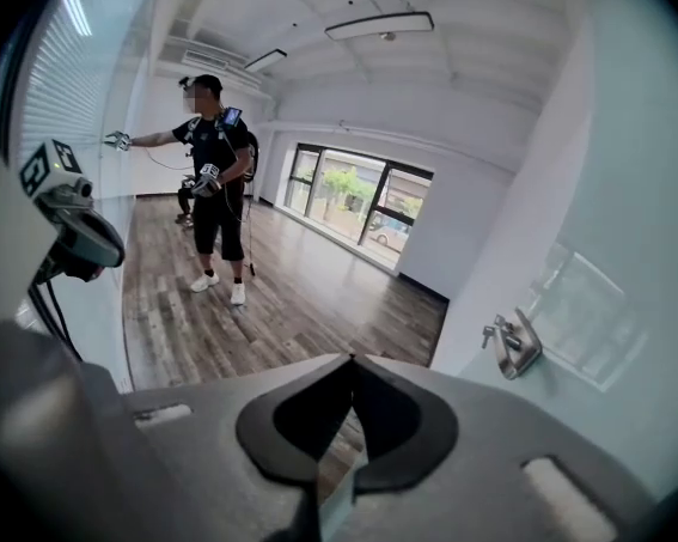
- How far do you reckon point [403, 229] is from point [407, 131]? Measure in feet.
- 5.1 ft
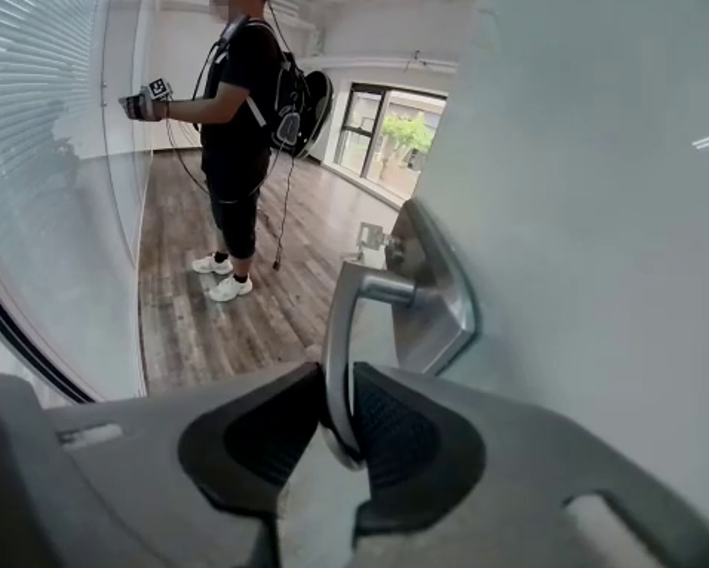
- How far do you reckon point [349, 138] is from point [334, 236]? Measure in feet.
- 9.0 ft
